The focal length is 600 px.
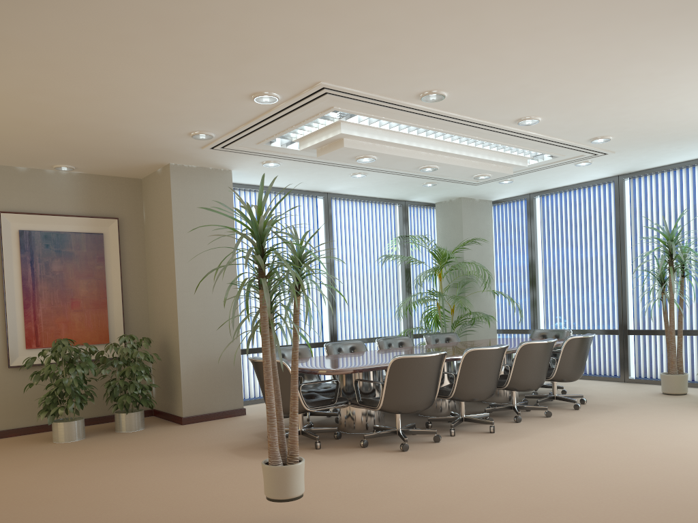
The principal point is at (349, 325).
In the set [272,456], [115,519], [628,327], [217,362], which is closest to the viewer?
[272,456]

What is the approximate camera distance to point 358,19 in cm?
366

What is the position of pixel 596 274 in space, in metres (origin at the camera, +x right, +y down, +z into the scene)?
(3.82, -0.78, 9.29)

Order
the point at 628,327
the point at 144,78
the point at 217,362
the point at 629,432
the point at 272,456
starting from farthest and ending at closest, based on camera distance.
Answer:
the point at 628,327 > the point at 217,362 > the point at 629,432 > the point at 144,78 > the point at 272,456

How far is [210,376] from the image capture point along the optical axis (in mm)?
7233

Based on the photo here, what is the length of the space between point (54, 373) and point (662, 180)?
324 inches

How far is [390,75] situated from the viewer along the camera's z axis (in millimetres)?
4587

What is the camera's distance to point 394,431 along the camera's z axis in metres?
5.62

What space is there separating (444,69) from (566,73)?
1.00 meters

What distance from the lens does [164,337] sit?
7.34 metres

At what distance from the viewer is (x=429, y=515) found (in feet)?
12.0

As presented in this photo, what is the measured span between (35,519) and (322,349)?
5.62 metres

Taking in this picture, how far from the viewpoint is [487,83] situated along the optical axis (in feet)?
15.9

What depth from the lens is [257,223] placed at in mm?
3324

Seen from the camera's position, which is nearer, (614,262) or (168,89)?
(168,89)

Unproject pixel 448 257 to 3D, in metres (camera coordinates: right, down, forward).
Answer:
(1.54, -1.04, 9.28)

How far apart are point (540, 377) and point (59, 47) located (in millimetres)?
5206

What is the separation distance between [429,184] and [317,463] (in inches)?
200

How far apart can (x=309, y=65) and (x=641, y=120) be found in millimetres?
3687

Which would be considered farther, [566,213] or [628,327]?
[566,213]

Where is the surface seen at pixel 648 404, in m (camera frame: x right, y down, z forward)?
(3.51, 0.92, 7.05)

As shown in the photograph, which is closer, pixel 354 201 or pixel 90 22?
pixel 90 22

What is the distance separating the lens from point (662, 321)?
850 centimetres
